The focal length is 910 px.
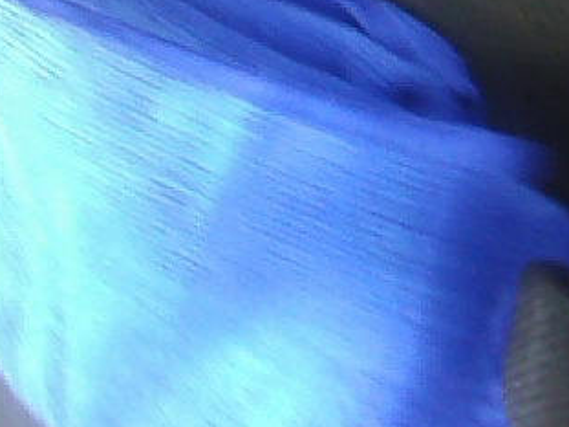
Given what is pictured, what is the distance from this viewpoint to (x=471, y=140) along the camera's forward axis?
0.410 ft

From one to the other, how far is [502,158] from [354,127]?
2.0 centimetres

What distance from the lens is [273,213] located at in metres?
0.137

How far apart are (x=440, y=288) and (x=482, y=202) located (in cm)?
1.3

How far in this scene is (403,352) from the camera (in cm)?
13.2

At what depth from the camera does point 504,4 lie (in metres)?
0.137

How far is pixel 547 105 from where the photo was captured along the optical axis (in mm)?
136

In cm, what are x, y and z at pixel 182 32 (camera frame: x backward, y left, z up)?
(-16.0, 1.8, 3.2)

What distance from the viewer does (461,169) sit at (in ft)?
0.410

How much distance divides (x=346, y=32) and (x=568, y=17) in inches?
1.41

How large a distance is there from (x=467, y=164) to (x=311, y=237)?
0.082 ft

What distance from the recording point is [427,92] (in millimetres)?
142

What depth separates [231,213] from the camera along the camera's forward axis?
0.142m

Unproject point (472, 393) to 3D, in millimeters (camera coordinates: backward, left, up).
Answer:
(-133, -26, -24)

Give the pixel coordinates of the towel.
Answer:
[203,237]
